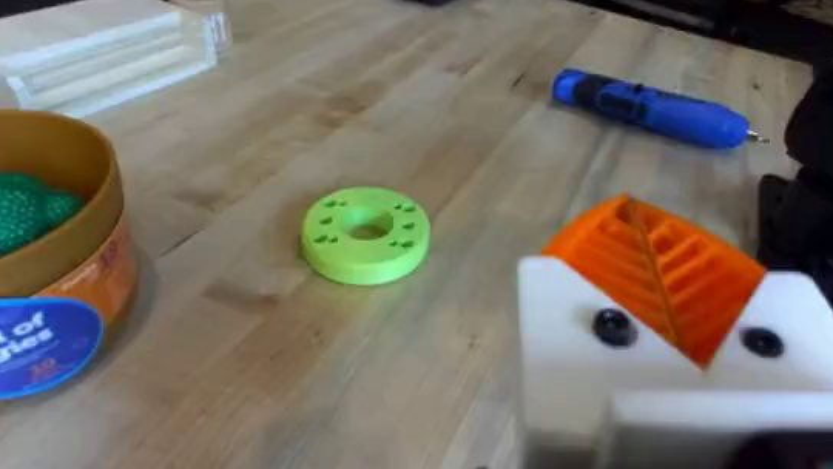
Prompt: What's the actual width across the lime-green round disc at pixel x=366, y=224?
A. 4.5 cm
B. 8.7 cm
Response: B.

